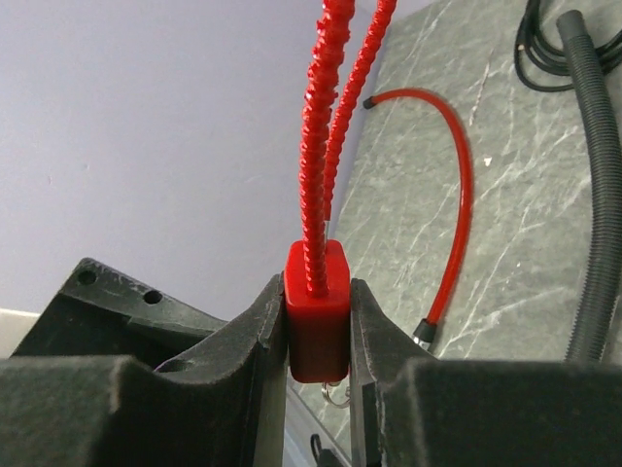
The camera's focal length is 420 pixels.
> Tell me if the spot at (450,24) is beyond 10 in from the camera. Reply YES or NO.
YES.
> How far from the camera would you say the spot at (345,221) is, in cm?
I'd estimate 75.7 cm.
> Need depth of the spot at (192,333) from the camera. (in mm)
The camera is 197 mm from the spot at (192,333).
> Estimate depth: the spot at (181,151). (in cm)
Somewhere near 68.6 cm.
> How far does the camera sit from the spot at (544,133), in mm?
Looks like 424 mm.
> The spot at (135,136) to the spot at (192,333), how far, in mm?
About 543 mm.
